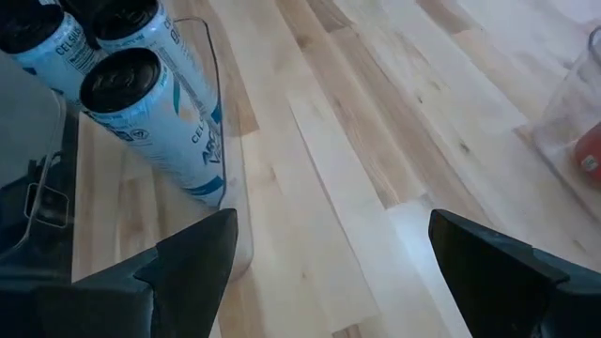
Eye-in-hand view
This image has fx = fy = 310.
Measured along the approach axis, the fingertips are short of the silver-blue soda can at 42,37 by 14.7 centimeters.
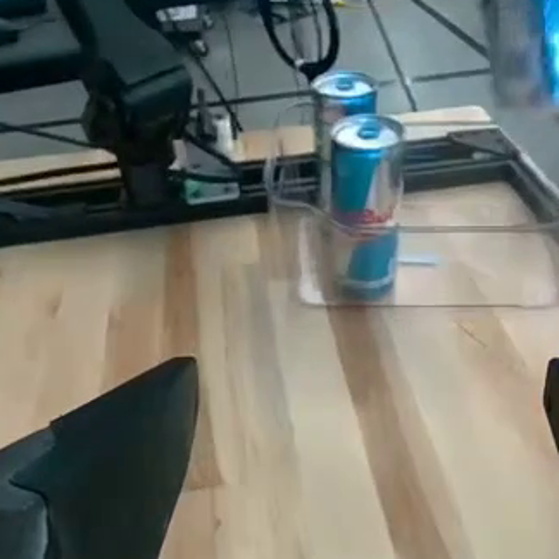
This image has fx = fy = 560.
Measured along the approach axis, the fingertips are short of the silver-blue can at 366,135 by 30.4 centimeters.
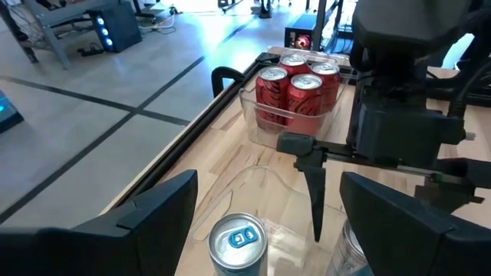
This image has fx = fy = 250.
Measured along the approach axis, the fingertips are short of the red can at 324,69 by 39.7 centimeters.
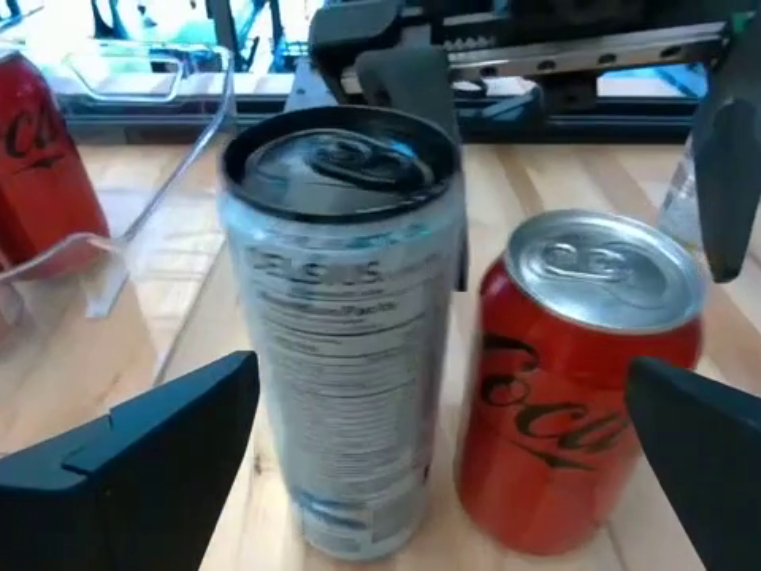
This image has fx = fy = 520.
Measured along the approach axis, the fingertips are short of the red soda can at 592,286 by 2.8 centimeters.
